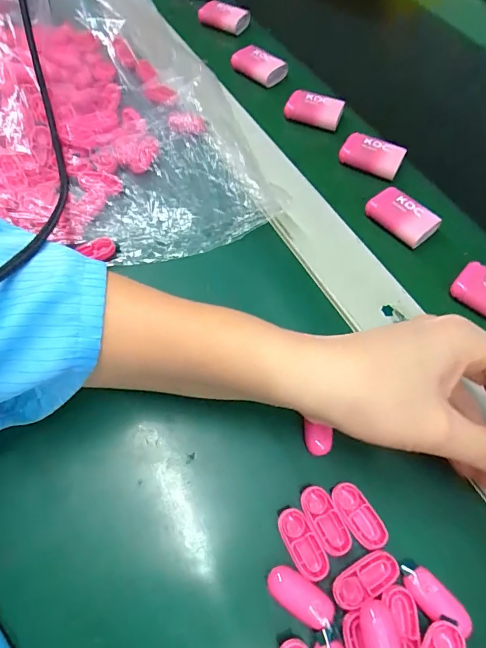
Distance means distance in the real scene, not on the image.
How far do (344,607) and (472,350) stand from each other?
0.14 meters

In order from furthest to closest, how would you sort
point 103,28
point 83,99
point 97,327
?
point 83,99, point 103,28, point 97,327

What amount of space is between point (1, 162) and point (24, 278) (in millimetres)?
165

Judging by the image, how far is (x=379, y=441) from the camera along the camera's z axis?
0.622 ft

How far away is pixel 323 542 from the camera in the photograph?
0.21 m

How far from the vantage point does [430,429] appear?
178 millimetres

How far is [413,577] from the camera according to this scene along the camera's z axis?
0.681ft

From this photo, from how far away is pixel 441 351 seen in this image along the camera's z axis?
0.19 metres

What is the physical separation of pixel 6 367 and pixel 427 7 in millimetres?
624

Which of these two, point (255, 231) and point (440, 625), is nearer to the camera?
point (440, 625)

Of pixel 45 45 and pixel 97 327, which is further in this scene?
pixel 45 45

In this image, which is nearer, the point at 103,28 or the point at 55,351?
the point at 55,351

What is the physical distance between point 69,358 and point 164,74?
249 millimetres

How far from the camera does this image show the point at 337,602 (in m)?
0.20

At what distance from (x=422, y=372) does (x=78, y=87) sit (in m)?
0.38

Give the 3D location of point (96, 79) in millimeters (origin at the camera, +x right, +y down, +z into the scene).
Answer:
(-130, -217, 381)

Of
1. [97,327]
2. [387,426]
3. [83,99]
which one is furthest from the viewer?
[83,99]

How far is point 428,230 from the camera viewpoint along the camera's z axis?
12.72 inches

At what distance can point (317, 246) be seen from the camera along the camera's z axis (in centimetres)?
31.0

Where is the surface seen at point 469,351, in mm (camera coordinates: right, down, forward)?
(100, 12, 189)

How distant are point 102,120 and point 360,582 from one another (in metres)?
0.36

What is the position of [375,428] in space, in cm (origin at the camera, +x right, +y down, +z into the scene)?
(5.7, 4.5, 18.4)

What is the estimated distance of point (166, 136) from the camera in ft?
1.05
